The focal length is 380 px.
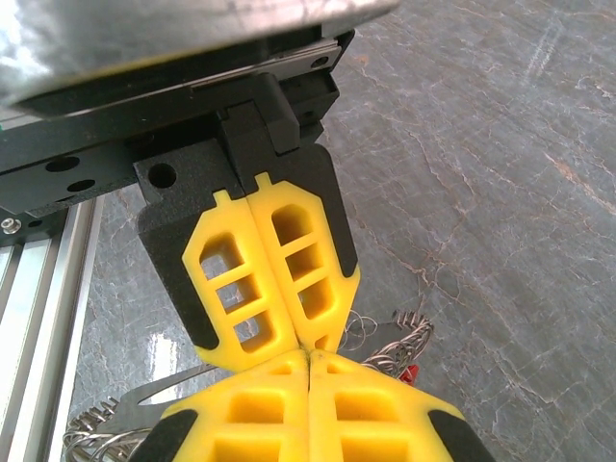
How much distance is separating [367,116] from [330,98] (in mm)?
250

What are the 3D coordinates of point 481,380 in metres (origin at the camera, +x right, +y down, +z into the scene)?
(0.102, 0.092, 0.225)

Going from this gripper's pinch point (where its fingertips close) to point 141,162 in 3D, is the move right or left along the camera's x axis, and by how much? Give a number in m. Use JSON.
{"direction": "left", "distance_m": 0.040}

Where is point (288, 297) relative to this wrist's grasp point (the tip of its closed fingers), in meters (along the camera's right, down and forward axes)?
(-0.007, -0.016, 0.009)

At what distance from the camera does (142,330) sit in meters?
0.257

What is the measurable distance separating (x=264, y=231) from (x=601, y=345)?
0.246 meters

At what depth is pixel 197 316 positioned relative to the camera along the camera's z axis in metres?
0.092

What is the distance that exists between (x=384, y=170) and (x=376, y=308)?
12.8 centimetres

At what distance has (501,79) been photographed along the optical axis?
15.44 inches

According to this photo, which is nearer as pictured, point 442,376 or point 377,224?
point 442,376

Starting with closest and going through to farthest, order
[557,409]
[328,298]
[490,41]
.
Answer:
[328,298] < [557,409] < [490,41]

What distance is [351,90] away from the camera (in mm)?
396

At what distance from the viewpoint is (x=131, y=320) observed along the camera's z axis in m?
0.261

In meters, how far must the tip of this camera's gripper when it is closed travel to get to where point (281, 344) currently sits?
0.013

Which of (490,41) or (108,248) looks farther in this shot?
(490,41)

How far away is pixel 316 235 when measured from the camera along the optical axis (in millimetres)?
104

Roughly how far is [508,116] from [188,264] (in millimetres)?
364

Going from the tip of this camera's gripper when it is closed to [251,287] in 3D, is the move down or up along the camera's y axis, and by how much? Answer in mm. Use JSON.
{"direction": "up", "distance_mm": 19}

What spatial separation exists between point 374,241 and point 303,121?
0.164m

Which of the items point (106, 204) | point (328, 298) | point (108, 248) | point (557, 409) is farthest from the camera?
point (106, 204)

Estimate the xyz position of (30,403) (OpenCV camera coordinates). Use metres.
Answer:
(-0.177, 0.111, 0.235)

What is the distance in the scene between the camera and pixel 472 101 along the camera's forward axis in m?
0.374

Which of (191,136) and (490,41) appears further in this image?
(490,41)

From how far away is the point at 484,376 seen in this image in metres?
0.226

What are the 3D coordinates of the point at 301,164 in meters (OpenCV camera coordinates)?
(-0.003, -0.017, 0.100)

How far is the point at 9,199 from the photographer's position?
84 millimetres

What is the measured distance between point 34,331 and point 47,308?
17mm
